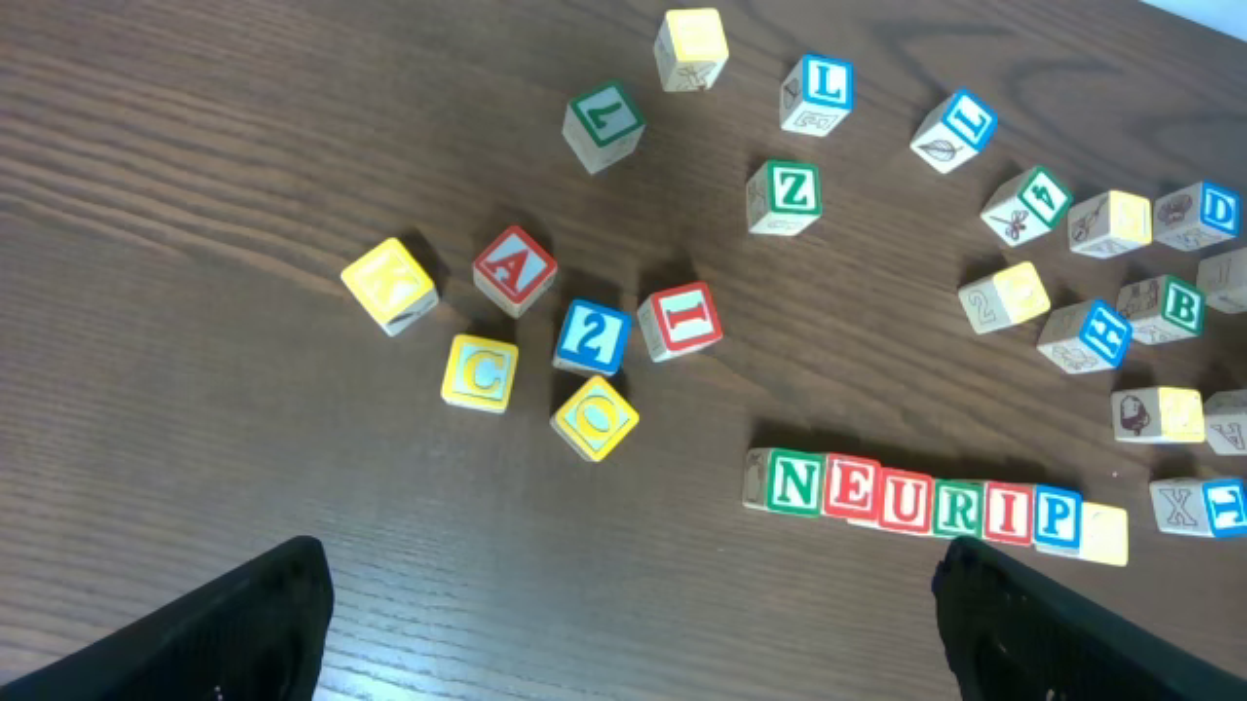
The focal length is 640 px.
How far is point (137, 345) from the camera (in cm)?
28.6
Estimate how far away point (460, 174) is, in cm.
33.0
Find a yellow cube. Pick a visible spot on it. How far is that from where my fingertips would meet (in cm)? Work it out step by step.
Where the fingertips would meet: pixel (620, 575), depth ≈ 9.5 cm
Yellow cube: pixel (595, 419), depth ≈ 29.3 cm
Ahead = object depth - fingertip depth = 29.3 - 9.5 = 19.8 cm
Right of the fingertips ≈ -1.4 cm
Down from the fingertips ≈ -0.2 cm
Straight-line distance = sqrt(ahead^2 + right^2 + down^2) = sqrt(19.8^2 + (-1.4)^2 + (-0.2)^2) = 19.9 cm
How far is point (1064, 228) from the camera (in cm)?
40.6
